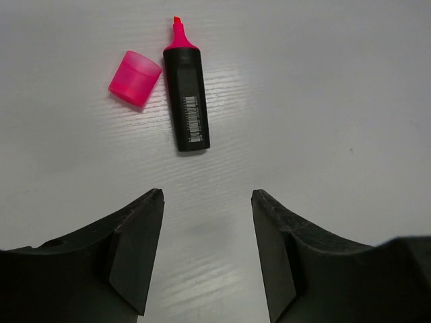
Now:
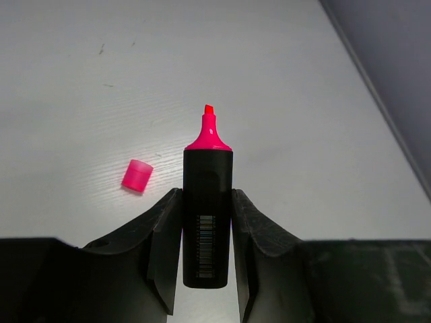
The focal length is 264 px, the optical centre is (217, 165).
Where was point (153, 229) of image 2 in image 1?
on the gripper
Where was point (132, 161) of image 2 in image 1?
[128, 53]
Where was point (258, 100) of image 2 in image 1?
out of view
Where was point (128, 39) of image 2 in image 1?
out of view
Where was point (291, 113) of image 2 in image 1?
[381, 16]
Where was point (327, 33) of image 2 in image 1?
out of view
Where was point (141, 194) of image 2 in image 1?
[140, 110]
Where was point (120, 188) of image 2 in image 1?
[108, 97]
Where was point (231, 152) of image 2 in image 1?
moved
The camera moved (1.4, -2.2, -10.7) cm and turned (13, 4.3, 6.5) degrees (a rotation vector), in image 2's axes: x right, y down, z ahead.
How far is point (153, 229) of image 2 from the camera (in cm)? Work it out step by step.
Same point in image 1: it moves with the camera, so can't triangulate
Depth by eye ≈ 8.8 cm
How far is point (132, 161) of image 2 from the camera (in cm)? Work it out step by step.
Same point in image 1: (128, 53)
Lens distortion: small
With the camera's turn undone = (128, 53) rotated by (-13, -4.3, -6.5) degrees = (103, 127)
Disparity in y = 127 - 161 = -34 px
Pixels from centre = 127 - 165 = -38 px
Depth = (focal length · move down - pixels from centre · move ahead) / disparity = (264 · (-2.2) - (-38) · (-10.7)) / (-34) = (-580.8 - 406.6) / (-34) = -987.4 / (-34) = 29.0 cm
